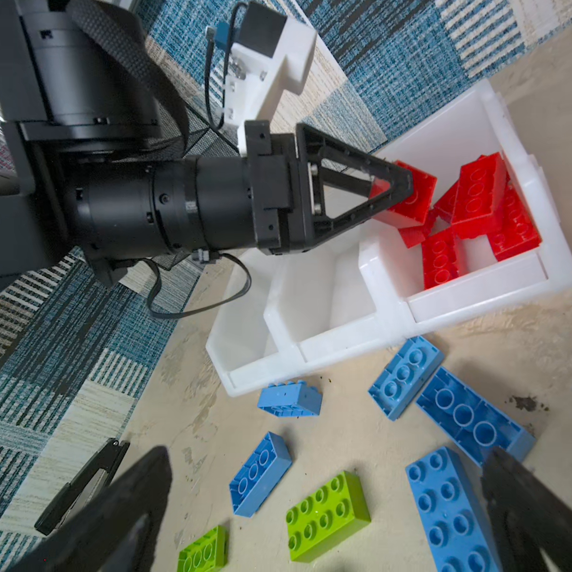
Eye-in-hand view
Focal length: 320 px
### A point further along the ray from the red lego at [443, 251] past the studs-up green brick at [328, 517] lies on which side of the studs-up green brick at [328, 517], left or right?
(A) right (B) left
B

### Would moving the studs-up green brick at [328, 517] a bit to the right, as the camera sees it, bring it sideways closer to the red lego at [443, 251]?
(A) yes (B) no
A

